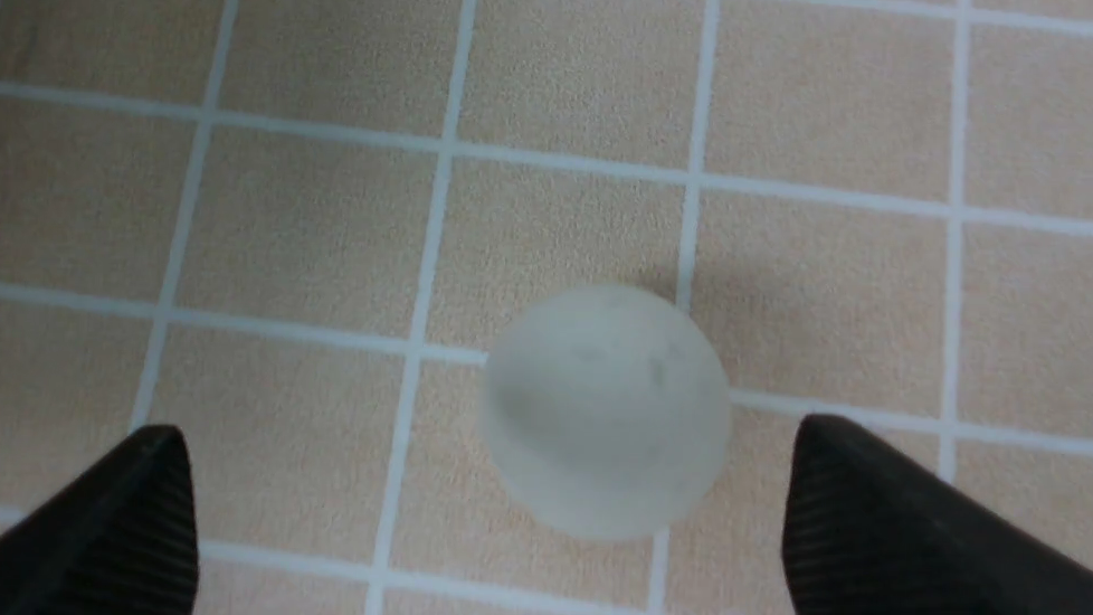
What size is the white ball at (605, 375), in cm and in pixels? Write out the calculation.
Physical size ≈ 3.9 cm
Opposite edges: (605, 284), (605, 540)
Size in pixels = 540 - 284 = 256 px
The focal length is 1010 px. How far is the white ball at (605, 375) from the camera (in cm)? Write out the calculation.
Distance from the camera = focal length · physical size / size in pixels = 1010 · 3.9 / 256 = 15.4 cm
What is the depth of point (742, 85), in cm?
19.9
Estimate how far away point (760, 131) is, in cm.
19.6
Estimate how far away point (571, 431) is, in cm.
14.9
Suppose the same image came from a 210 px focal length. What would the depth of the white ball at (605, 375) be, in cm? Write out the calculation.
Distance from the camera = focal length · physical size / size in pixels = 210 · 3.9 / 256 = 3.2 cm
